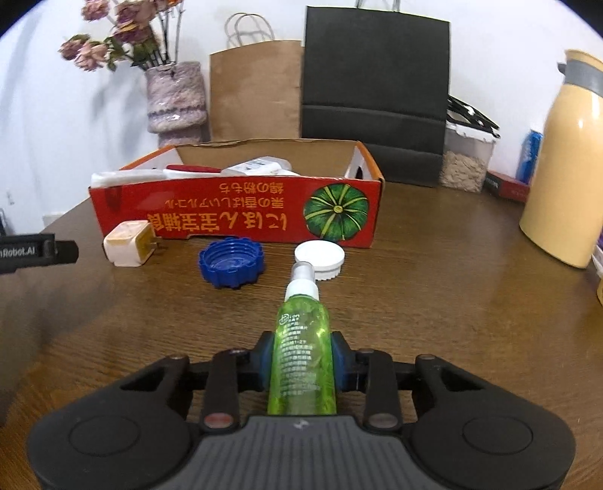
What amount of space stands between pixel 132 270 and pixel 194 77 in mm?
440

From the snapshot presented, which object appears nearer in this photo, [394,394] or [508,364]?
[394,394]

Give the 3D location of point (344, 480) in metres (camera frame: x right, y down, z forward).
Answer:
(0.007, 0.036, 0.039)

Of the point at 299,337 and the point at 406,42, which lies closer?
the point at 299,337

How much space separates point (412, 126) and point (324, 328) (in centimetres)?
42.3

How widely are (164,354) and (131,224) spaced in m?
0.158

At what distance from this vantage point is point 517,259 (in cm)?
26.5

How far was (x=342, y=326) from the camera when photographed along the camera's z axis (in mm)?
188

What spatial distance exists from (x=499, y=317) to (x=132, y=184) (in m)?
0.368

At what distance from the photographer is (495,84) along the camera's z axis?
0.393 m

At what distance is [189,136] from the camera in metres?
0.503

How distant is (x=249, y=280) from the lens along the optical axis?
218 mm

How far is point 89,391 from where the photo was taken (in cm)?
13.0

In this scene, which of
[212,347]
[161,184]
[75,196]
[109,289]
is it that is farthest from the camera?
[75,196]

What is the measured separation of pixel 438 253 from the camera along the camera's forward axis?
269 millimetres

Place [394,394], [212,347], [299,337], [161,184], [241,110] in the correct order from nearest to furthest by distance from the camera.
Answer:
[394,394], [299,337], [212,347], [161,184], [241,110]

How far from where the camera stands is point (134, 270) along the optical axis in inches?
9.32

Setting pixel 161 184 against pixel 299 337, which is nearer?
pixel 299 337

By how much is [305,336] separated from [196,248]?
185 millimetres

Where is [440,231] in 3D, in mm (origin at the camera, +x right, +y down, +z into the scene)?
(167, -50, 310)

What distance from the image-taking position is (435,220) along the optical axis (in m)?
0.335

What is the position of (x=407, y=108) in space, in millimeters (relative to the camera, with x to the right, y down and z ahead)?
(176, -275, 389)

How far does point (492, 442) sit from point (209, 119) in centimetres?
69.2
